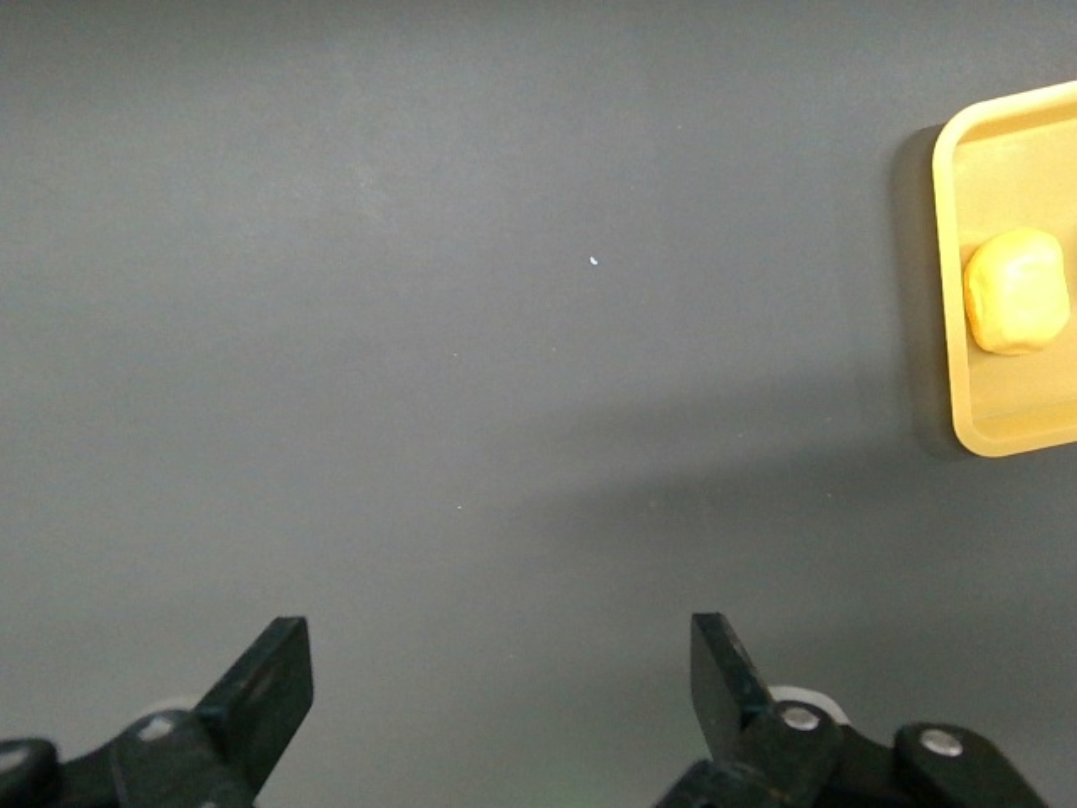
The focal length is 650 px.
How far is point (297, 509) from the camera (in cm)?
53.2
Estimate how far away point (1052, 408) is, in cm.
51.8
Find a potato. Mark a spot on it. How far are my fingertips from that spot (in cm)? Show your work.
Where the fingertips would meet: at (502, 657), depth: about 16.4 cm
Potato: at (1017, 290), depth: about 46.1 cm
Forward = object depth - fingertip depth = 46.1 - 16.4 = 29.7 cm
Right of the fingertips: about 34.8 cm
Down from the fingertips: about -14.8 cm
Total distance = sqrt(forward^2 + right^2 + down^2) = sqrt(29.7^2 + 34.8^2 + (-14.8)^2) = 48.1 cm
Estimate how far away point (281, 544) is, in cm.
53.8
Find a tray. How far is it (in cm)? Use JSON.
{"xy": [1023, 399], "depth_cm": 51.6}
